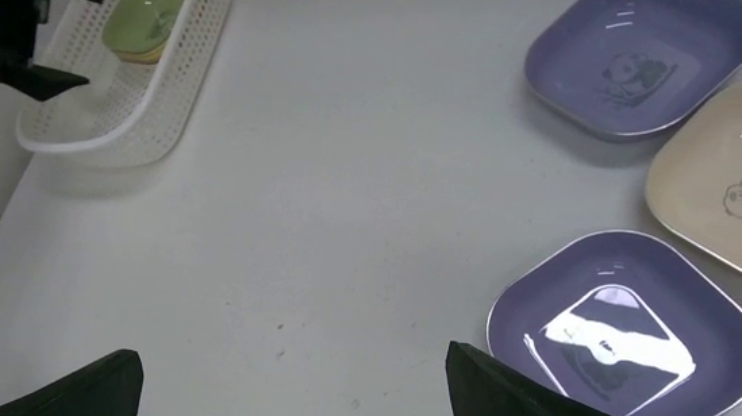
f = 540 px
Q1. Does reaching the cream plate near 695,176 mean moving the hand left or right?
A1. right

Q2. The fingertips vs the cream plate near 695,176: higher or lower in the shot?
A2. lower

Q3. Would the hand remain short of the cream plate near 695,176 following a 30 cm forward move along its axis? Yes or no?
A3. no

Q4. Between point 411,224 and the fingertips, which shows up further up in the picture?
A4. point 411,224

